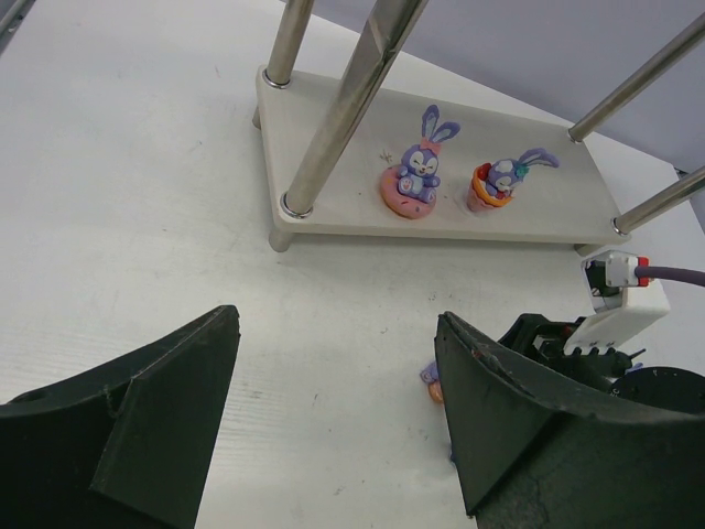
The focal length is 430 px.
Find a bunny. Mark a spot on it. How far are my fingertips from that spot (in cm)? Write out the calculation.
Where the fingertips would meet: at (335, 319), depth ≈ 14.9 cm
Bunny: at (508, 173), depth ≈ 41.7 cm
Forward = object depth − fingertip depth = 41.7 − 14.9 = 26.8 cm
Right of the fingertips ≈ 15.8 cm
Down from the fingertips ≈ -11.0 cm
Total distance = √(forward² + right² + down²) = √(26.8² + 15.8² + (-11.0)²) = 33.0 cm
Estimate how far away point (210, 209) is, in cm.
42.6
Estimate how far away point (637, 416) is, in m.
0.064
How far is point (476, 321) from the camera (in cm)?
49.5
